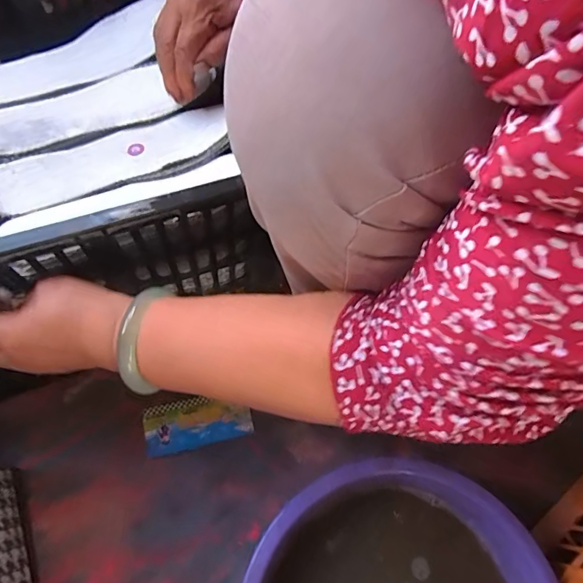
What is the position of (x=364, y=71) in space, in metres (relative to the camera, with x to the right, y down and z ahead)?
(0.025, -0.075, 0.149)

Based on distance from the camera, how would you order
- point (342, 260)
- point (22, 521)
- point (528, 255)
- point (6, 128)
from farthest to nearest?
1. point (22, 521)
2. point (6, 128)
3. point (342, 260)
4. point (528, 255)

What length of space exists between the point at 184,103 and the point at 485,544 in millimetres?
522

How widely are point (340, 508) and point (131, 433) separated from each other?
0.256 metres

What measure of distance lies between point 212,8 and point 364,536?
499mm

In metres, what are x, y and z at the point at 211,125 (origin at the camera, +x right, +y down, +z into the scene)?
(-0.074, -0.152, 0.396)

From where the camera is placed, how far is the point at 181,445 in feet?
1.623

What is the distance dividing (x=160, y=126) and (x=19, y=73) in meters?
0.164

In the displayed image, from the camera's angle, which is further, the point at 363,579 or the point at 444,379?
the point at 363,579

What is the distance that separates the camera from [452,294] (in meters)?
0.175

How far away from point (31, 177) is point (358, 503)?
44.6 cm

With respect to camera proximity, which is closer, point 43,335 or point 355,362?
point 355,362

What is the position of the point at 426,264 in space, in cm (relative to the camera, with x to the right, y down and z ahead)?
(5.8, -1.2, 18.6)

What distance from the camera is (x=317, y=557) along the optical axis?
415 mm

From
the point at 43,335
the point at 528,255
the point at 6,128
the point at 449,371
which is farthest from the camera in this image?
the point at 6,128

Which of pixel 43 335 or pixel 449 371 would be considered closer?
pixel 449 371

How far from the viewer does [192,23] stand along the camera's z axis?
0.353m

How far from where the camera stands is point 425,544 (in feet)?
1.378

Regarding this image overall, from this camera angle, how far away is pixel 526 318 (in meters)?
0.151

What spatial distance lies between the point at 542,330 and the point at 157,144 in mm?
360

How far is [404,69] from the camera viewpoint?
14.7cm

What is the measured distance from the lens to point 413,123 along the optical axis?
15.5 cm

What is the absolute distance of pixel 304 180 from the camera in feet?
0.577
